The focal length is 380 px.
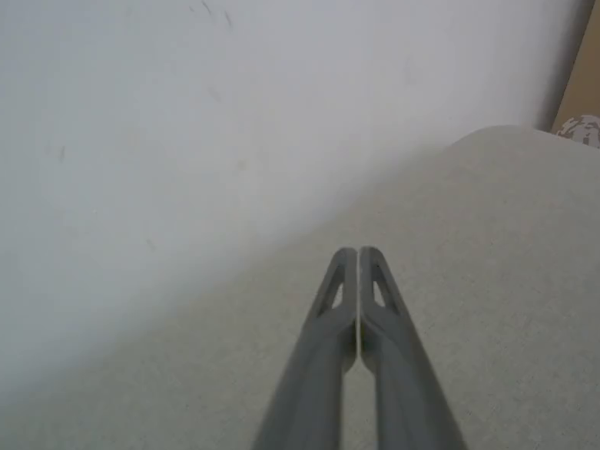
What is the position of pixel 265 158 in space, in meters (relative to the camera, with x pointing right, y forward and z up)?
(-0.039, 0.457, 0.078)

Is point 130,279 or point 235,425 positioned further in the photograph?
point 130,279

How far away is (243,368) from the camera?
299 millimetres

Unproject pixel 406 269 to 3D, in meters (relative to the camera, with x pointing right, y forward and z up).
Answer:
(0.100, 0.347, -0.042)

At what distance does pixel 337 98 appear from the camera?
0.467 meters

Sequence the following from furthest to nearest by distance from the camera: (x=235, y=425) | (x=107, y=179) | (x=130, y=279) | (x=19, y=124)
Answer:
(x=130, y=279), (x=107, y=179), (x=19, y=124), (x=235, y=425)

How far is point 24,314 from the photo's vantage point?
0.403 m

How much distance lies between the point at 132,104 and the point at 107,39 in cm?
5.5

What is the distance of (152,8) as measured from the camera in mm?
320

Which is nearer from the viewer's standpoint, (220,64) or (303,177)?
(220,64)

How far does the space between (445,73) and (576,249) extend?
0.347 metres

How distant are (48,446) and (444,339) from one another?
282 millimetres

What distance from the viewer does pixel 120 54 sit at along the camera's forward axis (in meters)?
0.327

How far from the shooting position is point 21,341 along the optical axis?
415 millimetres

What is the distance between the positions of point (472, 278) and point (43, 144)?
1.231ft

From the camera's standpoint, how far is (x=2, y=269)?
371 mm

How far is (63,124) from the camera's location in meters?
0.335

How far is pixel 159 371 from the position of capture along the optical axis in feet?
1.037

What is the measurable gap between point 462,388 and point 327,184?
0.341 metres

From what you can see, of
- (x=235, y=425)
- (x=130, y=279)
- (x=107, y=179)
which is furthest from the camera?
(x=130, y=279)

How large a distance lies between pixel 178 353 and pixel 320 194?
286 millimetres

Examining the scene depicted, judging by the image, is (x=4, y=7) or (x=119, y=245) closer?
(x=4, y=7)

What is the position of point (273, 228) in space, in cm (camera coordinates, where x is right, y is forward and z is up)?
(-3.3, 52.2, -0.5)
